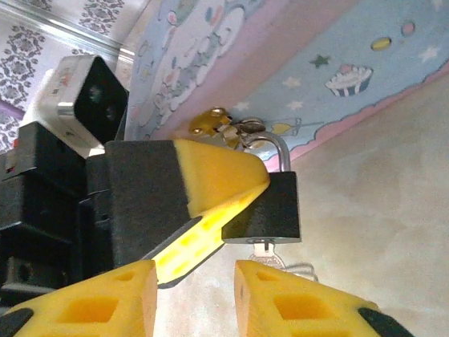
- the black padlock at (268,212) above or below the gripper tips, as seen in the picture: above
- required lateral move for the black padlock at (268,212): right
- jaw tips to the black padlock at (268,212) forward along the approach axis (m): 0.04
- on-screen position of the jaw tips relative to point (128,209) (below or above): below
